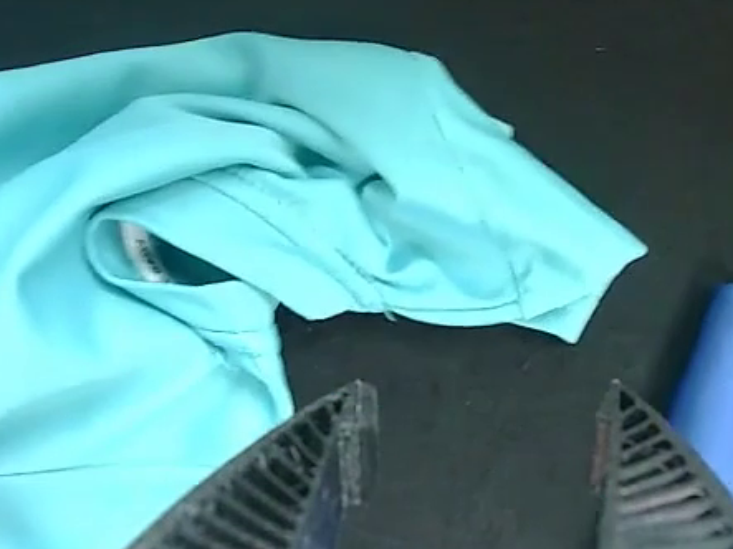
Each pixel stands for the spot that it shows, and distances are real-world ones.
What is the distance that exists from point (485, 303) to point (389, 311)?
34mm

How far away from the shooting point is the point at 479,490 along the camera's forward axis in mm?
263

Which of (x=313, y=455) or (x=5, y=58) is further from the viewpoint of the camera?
(x=5, y=58)

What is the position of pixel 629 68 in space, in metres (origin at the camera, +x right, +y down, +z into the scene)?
(0.098, -0.077, 0.278)

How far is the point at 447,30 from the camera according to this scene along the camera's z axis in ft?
0.912

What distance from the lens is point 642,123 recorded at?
27.7 centimetres

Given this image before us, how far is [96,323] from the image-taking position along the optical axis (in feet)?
0.808

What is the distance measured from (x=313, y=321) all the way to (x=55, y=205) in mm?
91

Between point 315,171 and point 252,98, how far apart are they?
0.112ft

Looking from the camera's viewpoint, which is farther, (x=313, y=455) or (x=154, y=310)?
(x=154, y=310)

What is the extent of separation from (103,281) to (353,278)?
0.082 meters

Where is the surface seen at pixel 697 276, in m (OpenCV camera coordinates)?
(0.122, 0.001, 0.272)

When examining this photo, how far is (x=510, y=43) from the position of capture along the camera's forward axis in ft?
0.912

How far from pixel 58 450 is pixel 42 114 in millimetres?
110

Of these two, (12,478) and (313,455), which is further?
(12,478)

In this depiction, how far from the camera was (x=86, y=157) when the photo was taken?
0.245m

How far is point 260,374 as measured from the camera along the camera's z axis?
0.253 meters

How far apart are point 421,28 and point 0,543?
224mm

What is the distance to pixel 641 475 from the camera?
0.334ft

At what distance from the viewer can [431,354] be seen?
267 mm

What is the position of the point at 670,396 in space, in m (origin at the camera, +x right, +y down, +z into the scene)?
(0.110, 0.044, 0.268)
